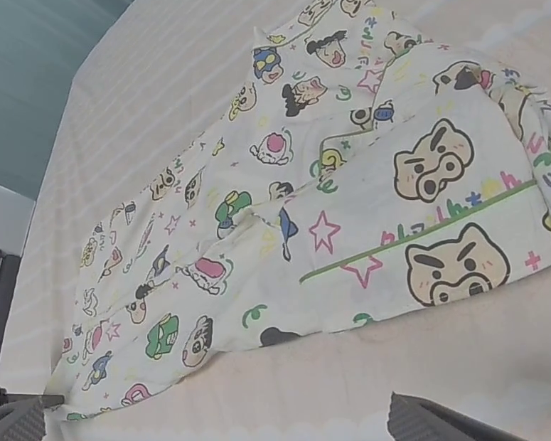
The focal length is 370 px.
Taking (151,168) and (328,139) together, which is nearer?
(328,139)

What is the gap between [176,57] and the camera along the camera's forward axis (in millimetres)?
643

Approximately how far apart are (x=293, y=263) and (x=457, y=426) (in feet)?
0.594

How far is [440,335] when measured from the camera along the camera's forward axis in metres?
0.209

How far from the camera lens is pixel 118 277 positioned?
45.4 centimetres

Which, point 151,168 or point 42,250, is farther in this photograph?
point 42,250

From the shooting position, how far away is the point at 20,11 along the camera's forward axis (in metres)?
1.290

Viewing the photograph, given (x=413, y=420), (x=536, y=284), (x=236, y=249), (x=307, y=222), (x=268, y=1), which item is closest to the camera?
(x=413, y=420)

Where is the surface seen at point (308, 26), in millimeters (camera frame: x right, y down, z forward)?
(43, -221, 398)

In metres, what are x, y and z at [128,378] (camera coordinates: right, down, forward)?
(-0.147, 0.164, 0.341)

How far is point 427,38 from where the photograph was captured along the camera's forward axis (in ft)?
0.898

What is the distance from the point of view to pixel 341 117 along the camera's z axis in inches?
11.76

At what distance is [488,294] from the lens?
0.200 m

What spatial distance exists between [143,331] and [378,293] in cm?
25.5

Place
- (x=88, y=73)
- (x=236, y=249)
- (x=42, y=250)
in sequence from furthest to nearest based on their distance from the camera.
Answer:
(x=88, y=73), (x=42, y=250), (x=236, y=249)

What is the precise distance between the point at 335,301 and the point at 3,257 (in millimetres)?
2471

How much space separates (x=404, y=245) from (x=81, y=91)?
126.2cm

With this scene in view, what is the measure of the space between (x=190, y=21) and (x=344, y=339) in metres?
0.686

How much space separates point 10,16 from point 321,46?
1747mm

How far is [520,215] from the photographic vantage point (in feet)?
0.563

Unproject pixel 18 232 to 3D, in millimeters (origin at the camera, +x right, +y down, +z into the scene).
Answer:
(-1735, 88, 2130)

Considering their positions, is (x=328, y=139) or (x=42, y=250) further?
(x=42, y=250)

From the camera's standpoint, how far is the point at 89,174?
0.700 m
